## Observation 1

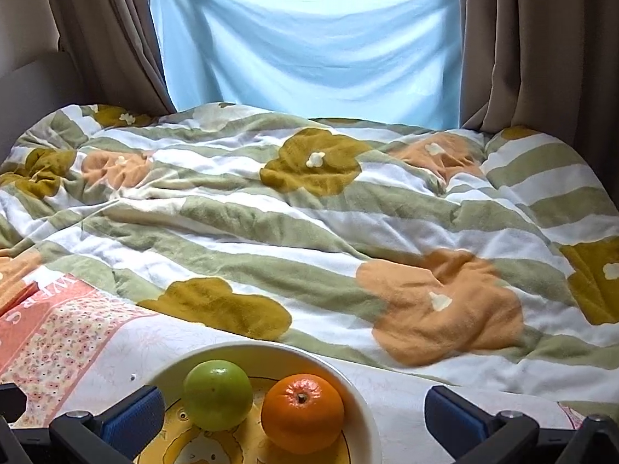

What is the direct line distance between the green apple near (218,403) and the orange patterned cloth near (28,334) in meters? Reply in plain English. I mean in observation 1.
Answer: approx 0.290 metres
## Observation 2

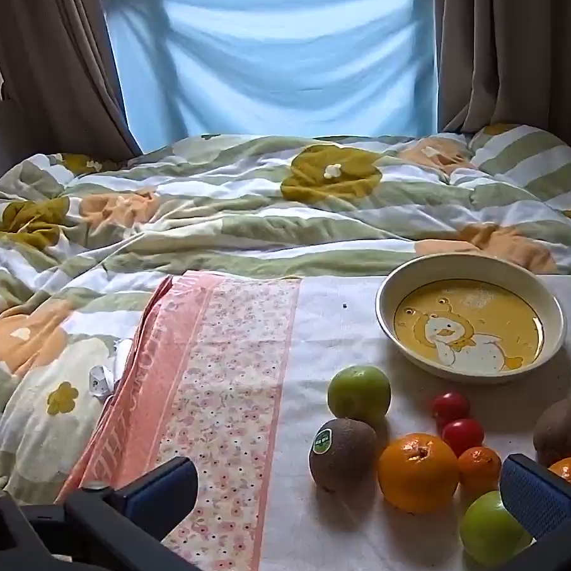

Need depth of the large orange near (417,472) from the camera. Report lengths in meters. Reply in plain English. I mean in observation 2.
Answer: I'd estimate 0.326 metres.
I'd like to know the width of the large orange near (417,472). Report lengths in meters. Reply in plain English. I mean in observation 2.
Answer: 0.062 metres wide.
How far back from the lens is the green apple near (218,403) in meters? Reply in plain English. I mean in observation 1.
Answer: Its depth is about 0.281 metres.
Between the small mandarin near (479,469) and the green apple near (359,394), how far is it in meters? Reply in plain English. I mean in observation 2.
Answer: Somewhere around 0.115 metres.
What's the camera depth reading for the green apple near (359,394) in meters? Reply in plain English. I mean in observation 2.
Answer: The camera is 0.387 metres from the green apple near (359,394).
